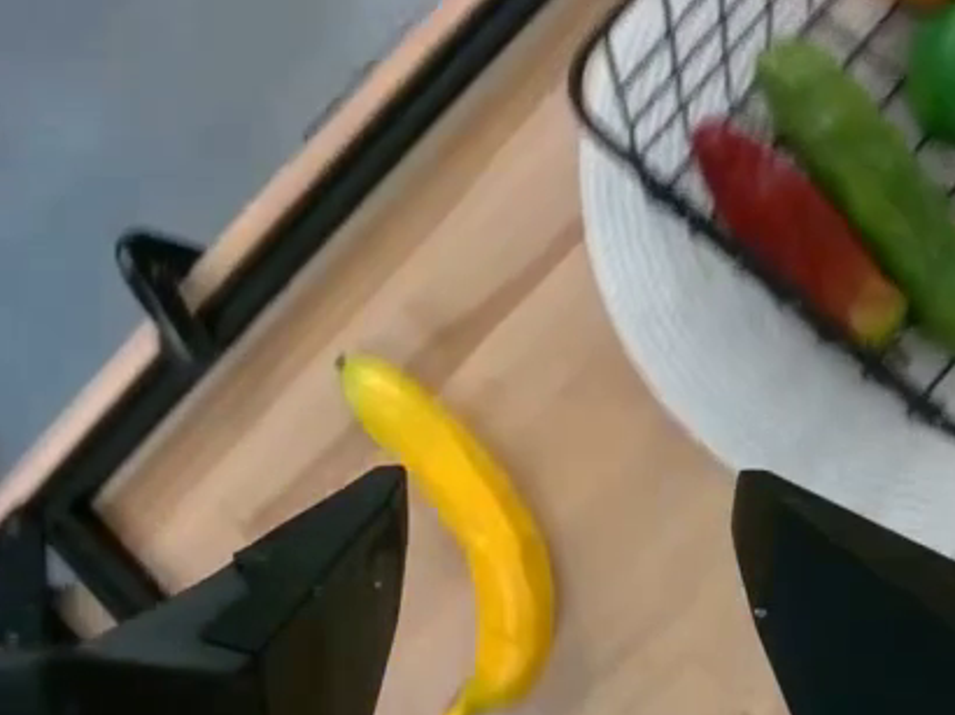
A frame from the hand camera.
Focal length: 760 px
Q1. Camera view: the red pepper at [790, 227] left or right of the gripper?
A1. Confirmed: right.

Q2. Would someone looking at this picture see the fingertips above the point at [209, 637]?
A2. Yes.

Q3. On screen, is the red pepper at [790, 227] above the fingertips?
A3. Yes.

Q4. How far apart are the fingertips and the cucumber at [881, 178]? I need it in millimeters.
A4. 273 millimeters in a straight line.

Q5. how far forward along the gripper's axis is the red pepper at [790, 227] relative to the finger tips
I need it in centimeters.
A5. Approx. 23.4 centimeters.

